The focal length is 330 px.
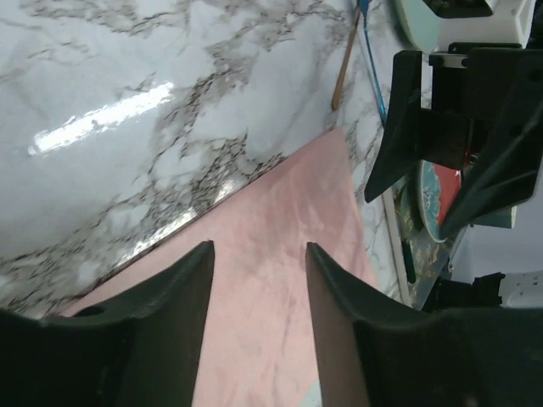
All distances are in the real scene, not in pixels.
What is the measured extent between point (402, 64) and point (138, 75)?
197mm

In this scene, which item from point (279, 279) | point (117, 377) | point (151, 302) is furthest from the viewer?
point (279, 279)

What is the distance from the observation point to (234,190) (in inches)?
11.13

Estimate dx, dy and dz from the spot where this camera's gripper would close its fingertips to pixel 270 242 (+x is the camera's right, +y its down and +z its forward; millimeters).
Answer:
(3, 15, 168)

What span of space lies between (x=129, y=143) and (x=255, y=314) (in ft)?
0.604

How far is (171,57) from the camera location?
0.235m

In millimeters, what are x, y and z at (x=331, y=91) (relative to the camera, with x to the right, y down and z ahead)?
(67, -134, 384)

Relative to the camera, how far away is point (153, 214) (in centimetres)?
22.9

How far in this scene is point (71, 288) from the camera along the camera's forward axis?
0.635 ft

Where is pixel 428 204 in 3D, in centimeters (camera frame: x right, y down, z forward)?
(26.0, -0.5, 55.6)

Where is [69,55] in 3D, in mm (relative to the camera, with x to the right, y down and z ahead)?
(-117, -87, 188)

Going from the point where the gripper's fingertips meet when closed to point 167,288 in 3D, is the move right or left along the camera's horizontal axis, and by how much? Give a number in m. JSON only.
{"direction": "left", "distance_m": 0.023}

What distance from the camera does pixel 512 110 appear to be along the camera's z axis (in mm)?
206

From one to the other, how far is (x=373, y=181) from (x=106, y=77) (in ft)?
0.682

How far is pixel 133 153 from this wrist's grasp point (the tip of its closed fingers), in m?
0.122

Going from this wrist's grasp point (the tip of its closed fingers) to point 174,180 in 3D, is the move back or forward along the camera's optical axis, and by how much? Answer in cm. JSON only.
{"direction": "forward", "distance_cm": 9.1}

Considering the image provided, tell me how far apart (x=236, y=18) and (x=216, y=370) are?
11.59 inches

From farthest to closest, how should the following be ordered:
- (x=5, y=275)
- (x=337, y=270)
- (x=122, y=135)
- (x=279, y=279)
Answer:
(x=279, y=279)
(x=122, y=135)
(x=5, y=275)
(x=337, y=270)

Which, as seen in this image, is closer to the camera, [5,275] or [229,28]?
[5,275]

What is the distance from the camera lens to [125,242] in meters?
0.216

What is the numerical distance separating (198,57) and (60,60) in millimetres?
97

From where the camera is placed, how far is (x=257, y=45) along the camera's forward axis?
0.295m

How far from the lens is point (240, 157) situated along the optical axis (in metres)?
0.286

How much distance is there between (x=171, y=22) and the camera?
0.765 ft

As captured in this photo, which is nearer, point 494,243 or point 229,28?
point 229,28

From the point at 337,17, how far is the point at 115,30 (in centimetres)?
27.4

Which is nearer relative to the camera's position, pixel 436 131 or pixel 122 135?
pixel 122 135
